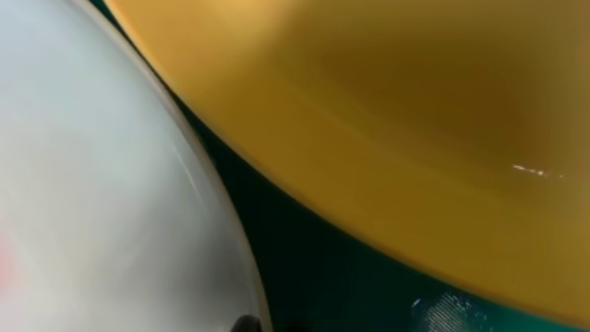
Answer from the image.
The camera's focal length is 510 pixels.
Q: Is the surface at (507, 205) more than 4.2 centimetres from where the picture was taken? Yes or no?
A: yes
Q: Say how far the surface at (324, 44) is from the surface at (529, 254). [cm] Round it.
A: approximately 5 centimetres
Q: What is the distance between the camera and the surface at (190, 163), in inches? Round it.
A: approximately 4 inches
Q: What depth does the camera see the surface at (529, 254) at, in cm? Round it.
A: approximately 9 centimetres
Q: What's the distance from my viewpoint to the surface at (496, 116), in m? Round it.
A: approximately 0.09 metres
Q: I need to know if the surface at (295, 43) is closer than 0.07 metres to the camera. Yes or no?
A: no
